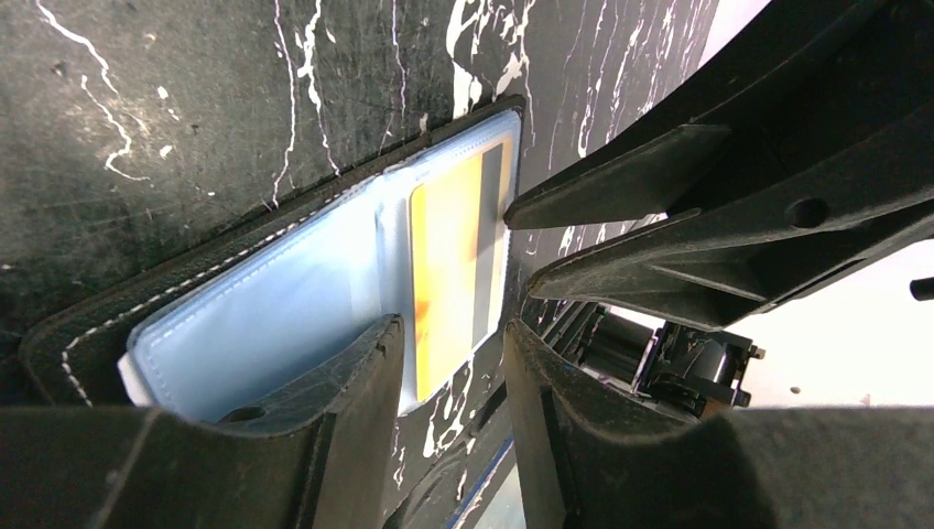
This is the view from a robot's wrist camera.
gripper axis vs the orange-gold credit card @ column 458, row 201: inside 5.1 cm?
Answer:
yes
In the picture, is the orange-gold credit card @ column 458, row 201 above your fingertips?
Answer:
yes
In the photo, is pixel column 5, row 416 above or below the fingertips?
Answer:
below
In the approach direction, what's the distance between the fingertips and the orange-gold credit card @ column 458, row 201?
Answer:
3.1 cm
